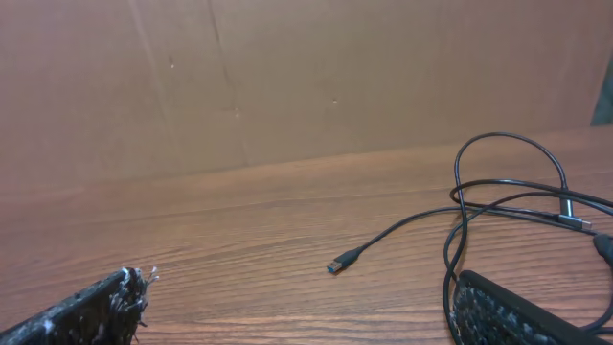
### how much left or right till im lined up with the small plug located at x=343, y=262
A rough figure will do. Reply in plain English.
For the small plug located at x=343, y=262: 0.04 meters right.

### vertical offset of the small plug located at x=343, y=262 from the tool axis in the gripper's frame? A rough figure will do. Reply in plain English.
The up/down offset of the small plug located at x=343, y=262 from the tool axis, in gripper coordinates, is 0.17 meters down.

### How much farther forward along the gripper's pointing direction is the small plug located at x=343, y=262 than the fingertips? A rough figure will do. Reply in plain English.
Close to 0.21 meters.

